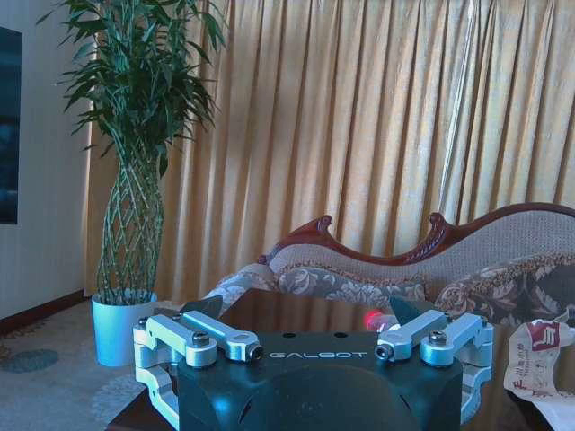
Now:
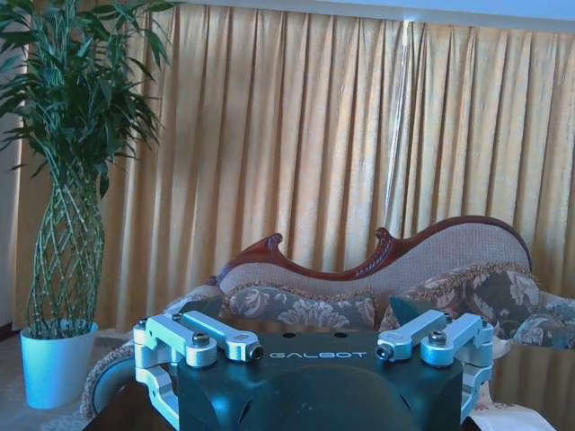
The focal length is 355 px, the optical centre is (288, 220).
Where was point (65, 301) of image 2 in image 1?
[128, 272]
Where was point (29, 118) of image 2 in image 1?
[99, 101]
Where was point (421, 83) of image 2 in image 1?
[487, 58]
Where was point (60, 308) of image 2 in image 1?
[125, 278]
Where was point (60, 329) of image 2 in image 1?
[125, 297]
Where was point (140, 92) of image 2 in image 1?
[197, 75]
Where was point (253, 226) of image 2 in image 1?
[303, 208]
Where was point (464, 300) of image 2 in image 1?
[524, 291]
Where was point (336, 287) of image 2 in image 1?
[385, 272]
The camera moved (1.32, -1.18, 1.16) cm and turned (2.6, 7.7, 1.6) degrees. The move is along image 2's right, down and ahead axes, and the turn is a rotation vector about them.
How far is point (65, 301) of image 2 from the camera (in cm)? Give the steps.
In image 1: (128, 272)
Lens distortion: small
With the camera's turn undone = (128, 272) rotated by (-2.6, -7.7, -1.6) degrees = (67, 299)
Parallax in x = 67 - 65 = 2 px, too small to triangulate
Depth ≈ 179.3 cm
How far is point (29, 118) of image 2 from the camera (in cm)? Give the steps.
In image 1: (99, 101)
Lens distortion: small
With the camera's turn undone = (99, 101) rotated by (-2.6, -7.7, -1.6) degrees = (33, 116)
Parallax in x = 33 - 29 = 4 px, too small to triangulate
Depth ≈ 165.5 cm
